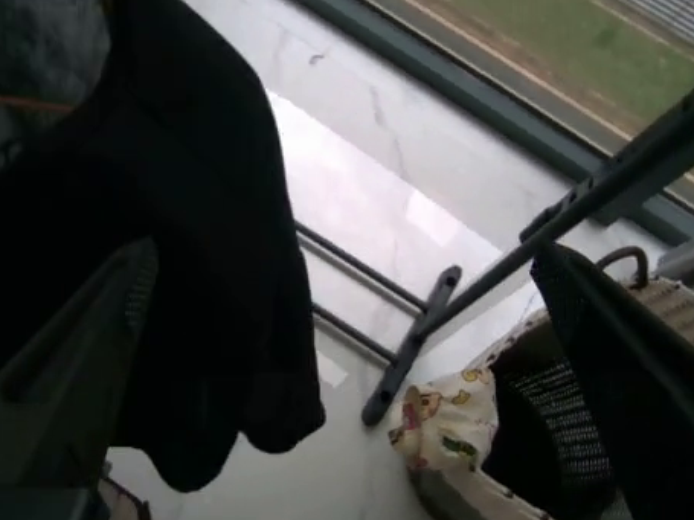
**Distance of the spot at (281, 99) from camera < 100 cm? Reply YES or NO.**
NO

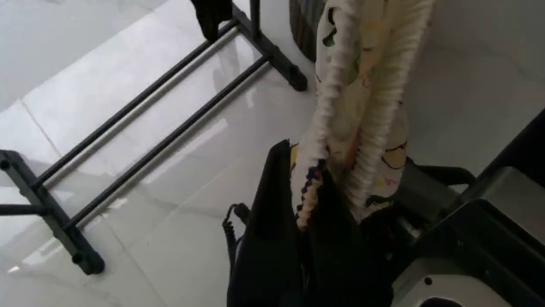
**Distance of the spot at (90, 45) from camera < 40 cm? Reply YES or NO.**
NO

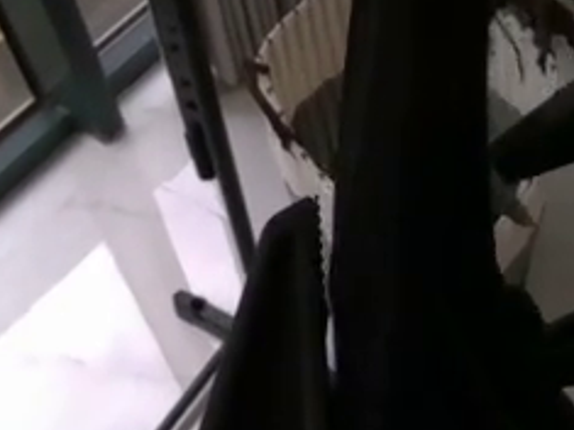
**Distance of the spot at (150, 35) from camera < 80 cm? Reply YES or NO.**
NO

